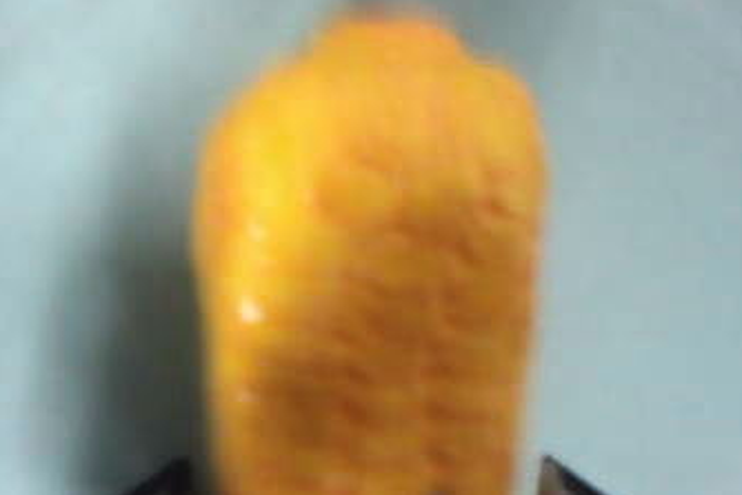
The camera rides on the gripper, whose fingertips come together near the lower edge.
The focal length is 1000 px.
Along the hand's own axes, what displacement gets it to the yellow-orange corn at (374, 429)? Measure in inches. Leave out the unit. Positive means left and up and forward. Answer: [0.0, 0.9, -0.9]
